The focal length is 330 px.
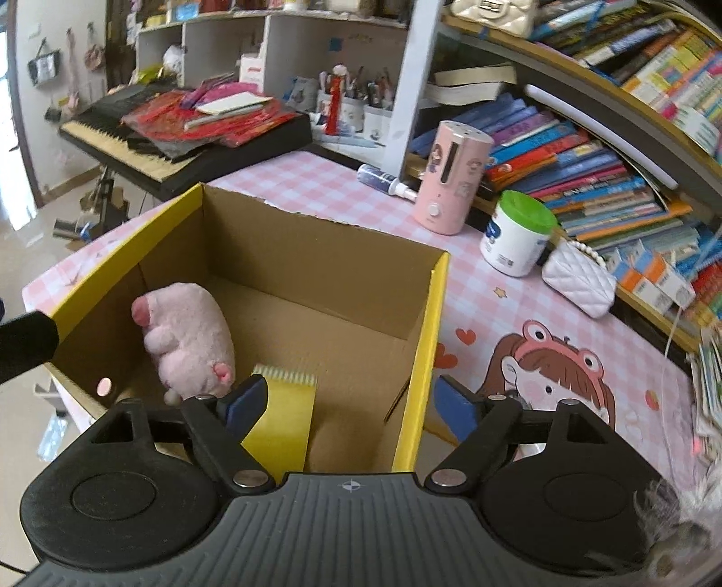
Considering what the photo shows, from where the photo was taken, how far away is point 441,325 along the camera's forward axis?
372 millimetres

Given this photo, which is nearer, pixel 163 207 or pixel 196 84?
pixel 163 207

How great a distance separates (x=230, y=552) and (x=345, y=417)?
0.820 feet

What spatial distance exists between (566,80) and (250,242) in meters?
0.57

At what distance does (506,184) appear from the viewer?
1.766 ft

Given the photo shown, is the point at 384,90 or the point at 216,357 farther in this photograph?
the point at 384,90

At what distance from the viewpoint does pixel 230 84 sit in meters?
0.70

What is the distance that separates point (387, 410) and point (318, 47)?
36.53 inches

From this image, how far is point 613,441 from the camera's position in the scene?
0.06 m

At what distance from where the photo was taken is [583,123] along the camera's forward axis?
388 mm

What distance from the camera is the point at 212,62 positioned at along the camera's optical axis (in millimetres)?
863

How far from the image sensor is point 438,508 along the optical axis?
4.8cm

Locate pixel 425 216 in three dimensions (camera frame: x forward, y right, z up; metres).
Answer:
(0.499, 0.118, 0.128)

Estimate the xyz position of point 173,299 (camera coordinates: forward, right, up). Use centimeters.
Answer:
(23.8, -13.6, 0.0)

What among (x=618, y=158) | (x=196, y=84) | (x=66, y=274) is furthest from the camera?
(x=196, y=84)

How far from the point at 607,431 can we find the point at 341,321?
29.6 cm

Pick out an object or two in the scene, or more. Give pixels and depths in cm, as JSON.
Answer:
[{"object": "small spray bottle", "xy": [383, 181], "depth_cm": 55.6}, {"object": "white quilted purse", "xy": [579, 282], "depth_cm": 41.0}, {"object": "green lid", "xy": [529, 211], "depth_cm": 41.1}, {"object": "pink plush paw", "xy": [189, 334], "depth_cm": 23.5}]

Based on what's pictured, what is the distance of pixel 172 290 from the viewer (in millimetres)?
242
